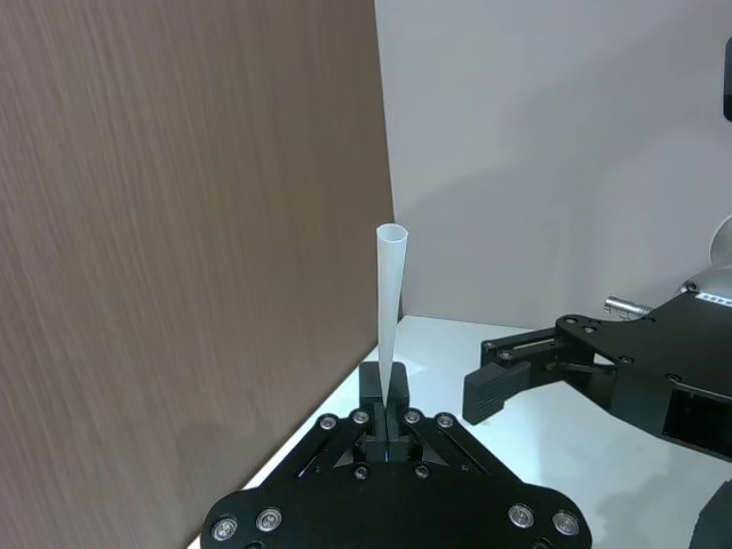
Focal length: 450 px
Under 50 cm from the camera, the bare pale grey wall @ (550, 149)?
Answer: No.
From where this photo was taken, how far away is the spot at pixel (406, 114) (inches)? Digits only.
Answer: 27.3
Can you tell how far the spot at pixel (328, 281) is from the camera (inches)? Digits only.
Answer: 23.7
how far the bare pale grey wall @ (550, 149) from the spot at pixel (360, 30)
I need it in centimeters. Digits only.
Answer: 31.4
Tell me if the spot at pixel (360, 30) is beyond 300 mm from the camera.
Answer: Yes.
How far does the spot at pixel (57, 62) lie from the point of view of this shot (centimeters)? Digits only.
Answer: 29.7
